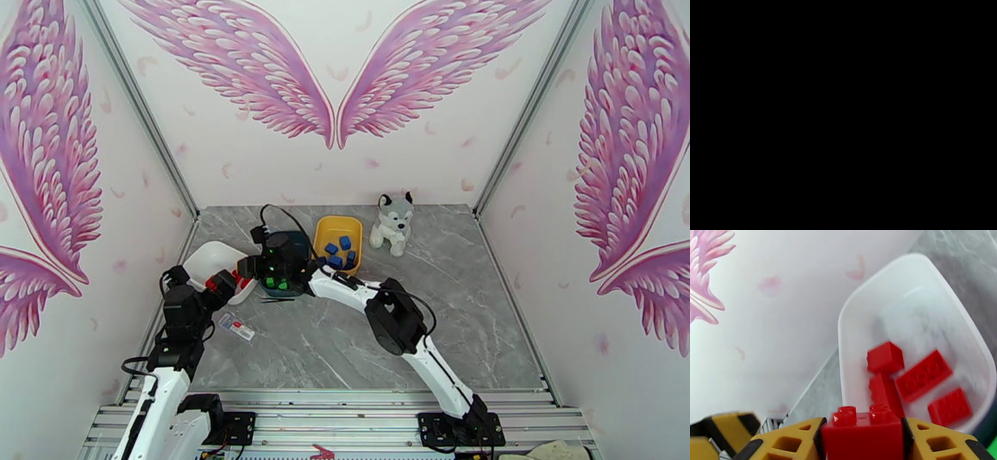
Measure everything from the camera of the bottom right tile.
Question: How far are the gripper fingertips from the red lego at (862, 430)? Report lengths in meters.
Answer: 0.020 meters.

